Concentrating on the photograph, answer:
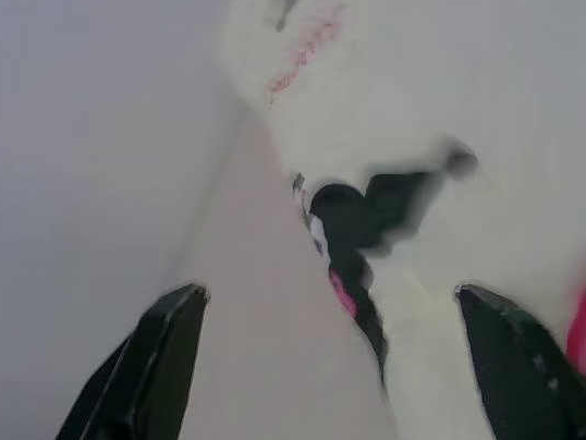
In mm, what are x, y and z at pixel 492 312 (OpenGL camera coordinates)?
(42, -19, -92)

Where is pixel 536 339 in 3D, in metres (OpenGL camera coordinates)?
(0.044, -0.022, -0.079)

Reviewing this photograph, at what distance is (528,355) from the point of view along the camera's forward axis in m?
0.078

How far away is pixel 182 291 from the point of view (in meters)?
0.107

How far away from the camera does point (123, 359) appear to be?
0.245 ft

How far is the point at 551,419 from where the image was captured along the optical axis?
0.231ft

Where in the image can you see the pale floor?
(266, 390)

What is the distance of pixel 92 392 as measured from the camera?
72 millimetres

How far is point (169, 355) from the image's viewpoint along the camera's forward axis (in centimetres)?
8.2

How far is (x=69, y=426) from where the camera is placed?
0.067 meters

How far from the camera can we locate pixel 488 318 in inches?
3.69
